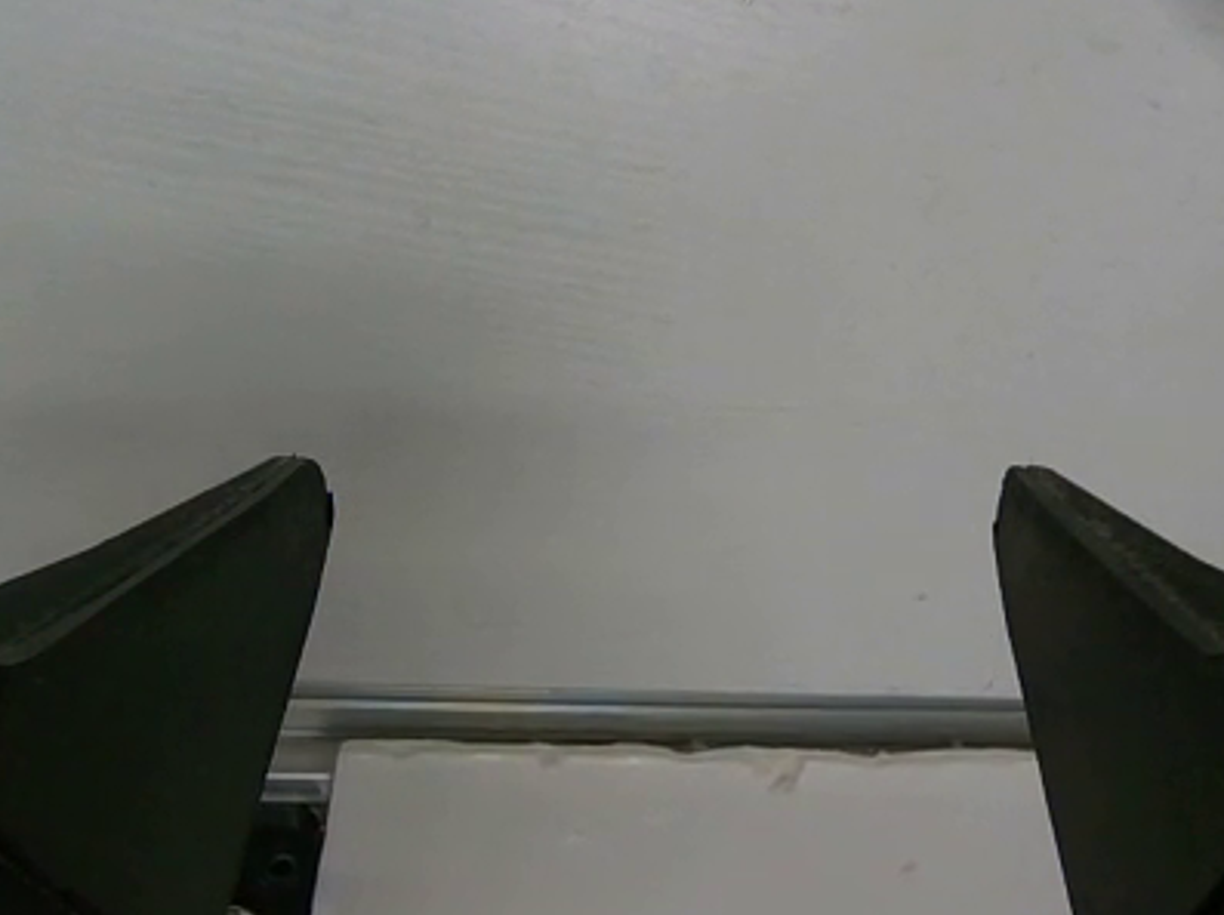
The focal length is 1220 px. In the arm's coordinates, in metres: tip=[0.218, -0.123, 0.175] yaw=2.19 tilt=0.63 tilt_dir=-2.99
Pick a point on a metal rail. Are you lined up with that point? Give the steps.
Metal rail: pixel (661, 707)
Spot straight below the gripper: (473, 216)
Offset right in the image: about 0.047 m
Offset up in the image: about -0.154 m
Image right, in the arm's axes = (cos(yaw), sin(yaw)) = (cos(2.19), sin(2.19)) = (-0.580, 0.814)
Image up, in the arm's axes = (-sin(yaw), cos(yaw)) = (-0.814, -0.580)
Move = offset right * image right + offset up * image up = 0.047 * (-0.580, 0.814) + (-0.154) * (-0.814, -0.580) = (0.098, 0.128) m
Target = tip + move = (0.218, -0.123) + (0.098, 0.128) = (0.316, 0.005) m
Distance to move = sqrt(0.098^2 + 0.128^2) = 0.161 m
Lined up (within 0.02 m)? 0.161 >= 0.02, so no
